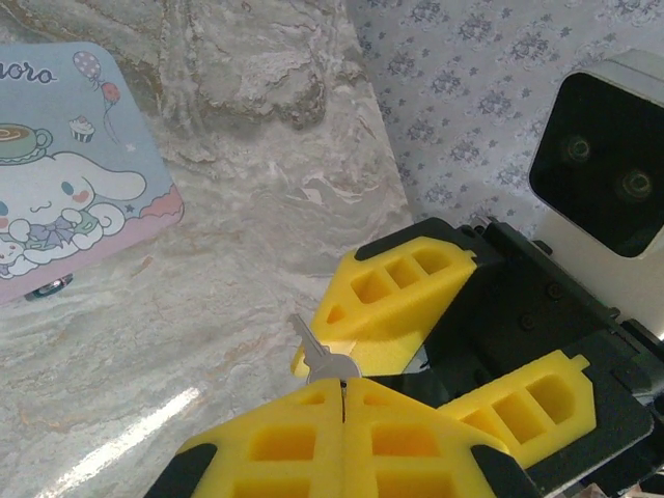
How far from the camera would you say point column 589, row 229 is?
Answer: 12.7 cm
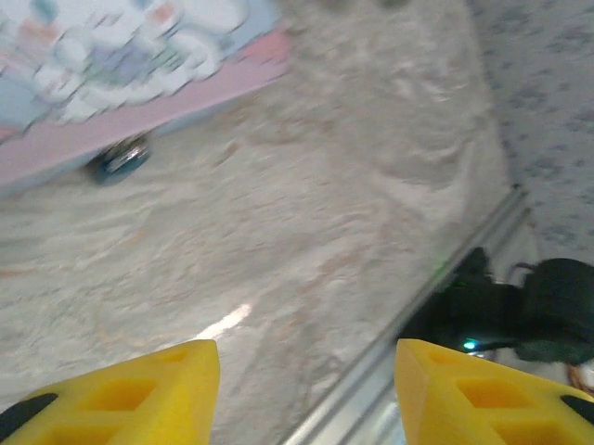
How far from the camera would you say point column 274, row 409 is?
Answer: 25.2 cm
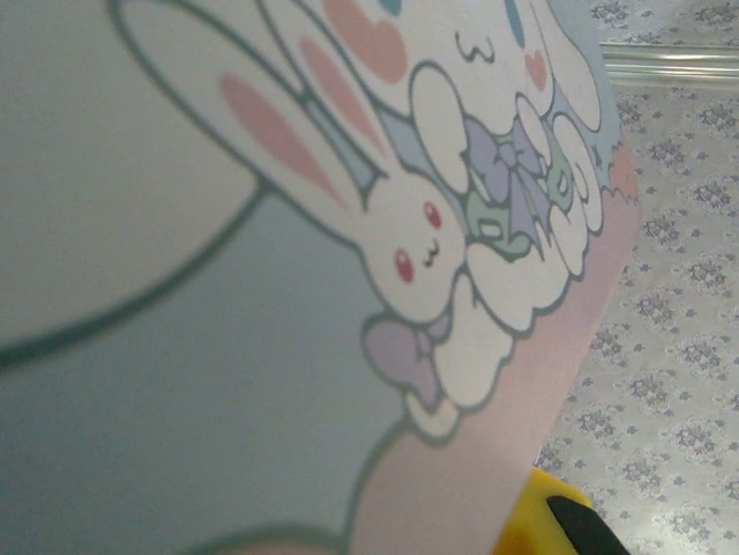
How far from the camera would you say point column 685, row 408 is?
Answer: 62.4 cm
